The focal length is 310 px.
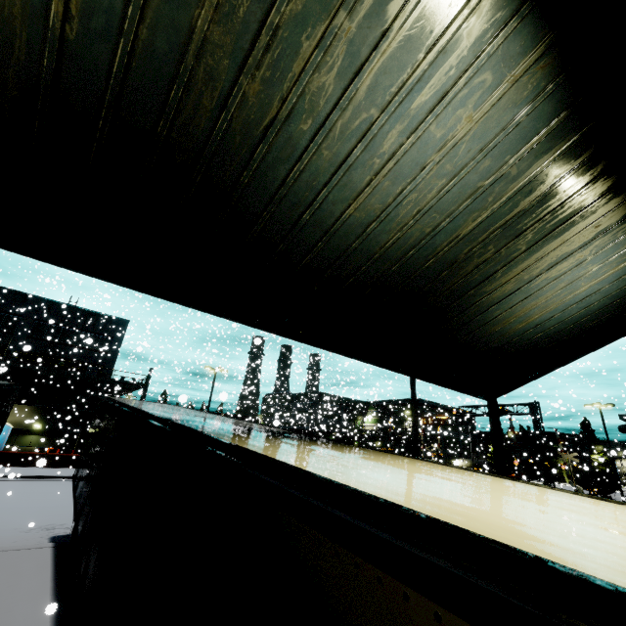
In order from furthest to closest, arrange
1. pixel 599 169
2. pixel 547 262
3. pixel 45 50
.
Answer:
pixel 547 262 → pixel 599 169 → pixel 45 50

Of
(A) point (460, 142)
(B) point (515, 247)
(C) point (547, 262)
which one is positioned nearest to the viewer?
(A) point (460, 142)

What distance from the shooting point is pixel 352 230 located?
4.67m

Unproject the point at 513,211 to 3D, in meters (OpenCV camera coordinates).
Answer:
(3.12, -1.58, 4.89)

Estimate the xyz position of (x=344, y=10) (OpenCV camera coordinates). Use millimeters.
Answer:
(289, -2749, 2842)

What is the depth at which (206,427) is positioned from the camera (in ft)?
13.0

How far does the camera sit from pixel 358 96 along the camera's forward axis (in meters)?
3.37

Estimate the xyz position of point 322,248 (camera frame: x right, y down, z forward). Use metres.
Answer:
(0.14, -0.99, 4.84)

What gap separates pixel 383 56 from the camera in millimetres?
3143

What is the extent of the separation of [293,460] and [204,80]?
3.55m

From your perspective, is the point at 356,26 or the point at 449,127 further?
the point at 449,127

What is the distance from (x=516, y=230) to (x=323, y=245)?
3270 millimetres

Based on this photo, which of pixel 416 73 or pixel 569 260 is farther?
pixel 569 260

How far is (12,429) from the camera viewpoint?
94.3 feet

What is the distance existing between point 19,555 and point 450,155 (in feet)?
43.2

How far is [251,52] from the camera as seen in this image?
2.96 meters

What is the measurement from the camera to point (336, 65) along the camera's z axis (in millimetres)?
3135

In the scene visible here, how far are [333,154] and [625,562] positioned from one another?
397 centimetres

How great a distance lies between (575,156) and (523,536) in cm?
522

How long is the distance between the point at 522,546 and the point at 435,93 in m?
4.08

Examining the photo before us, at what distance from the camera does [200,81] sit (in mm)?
3061

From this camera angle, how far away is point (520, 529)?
1248 millimetres

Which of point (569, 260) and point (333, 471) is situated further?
point (569, 260)
